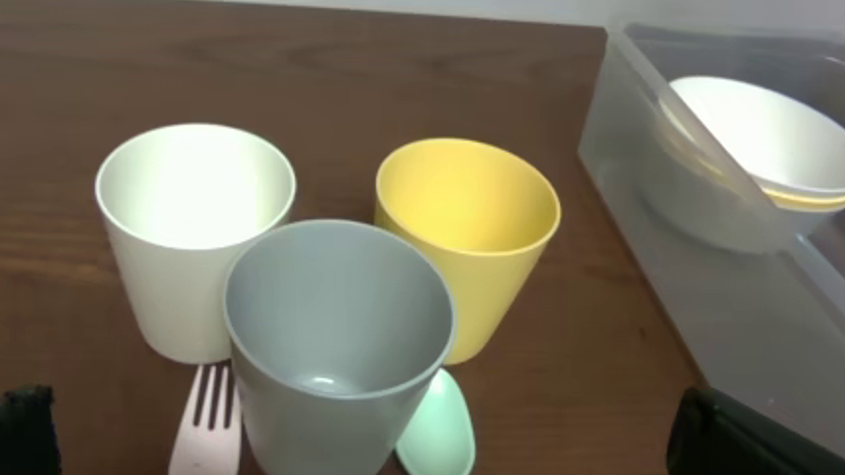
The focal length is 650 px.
Ignoring sideways offset, the fork is ahead of the fingertips along the gripper's axis by 11 centimetres.
Ignoring sideways offset, the container at column 828, row 309 is ahead of the fingertips along the gripper's axis by 11 centimetres.
In the gripper frame, the vertical correction needed to align with the fork is 13 centimetres down.
Lining my fingers up with the fork takes a sideways move of 6 centimetres left.
To line the gripper up with the container at column 828, row 309, it needs to move 16 centimetres right.
